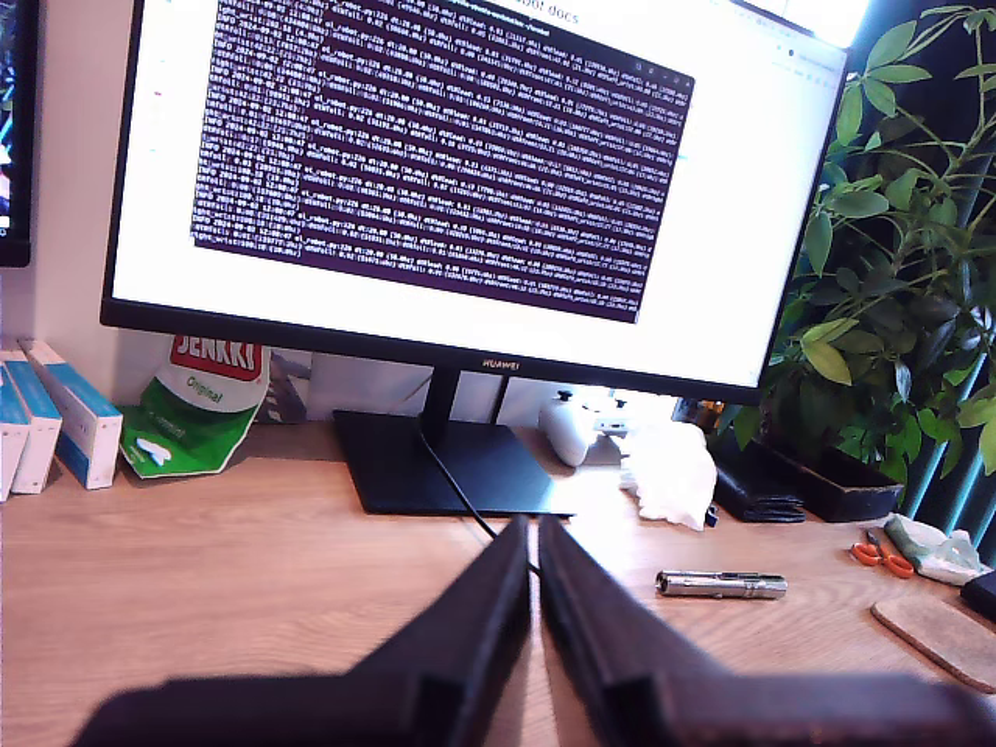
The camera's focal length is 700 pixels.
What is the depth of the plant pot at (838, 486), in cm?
75.0
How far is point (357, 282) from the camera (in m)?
0.503
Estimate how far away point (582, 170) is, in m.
0.547
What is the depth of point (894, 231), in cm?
79.7
